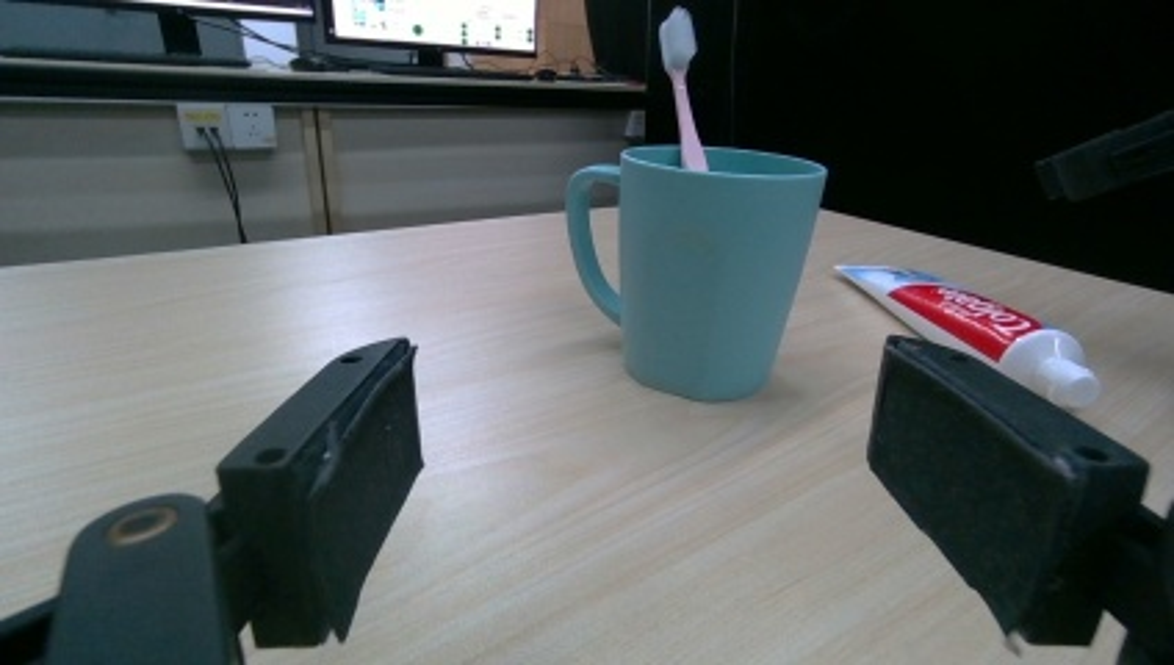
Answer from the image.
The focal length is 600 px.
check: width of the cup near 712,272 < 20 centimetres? yep
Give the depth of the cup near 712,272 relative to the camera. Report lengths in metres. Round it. Roughly 0.24 metres.
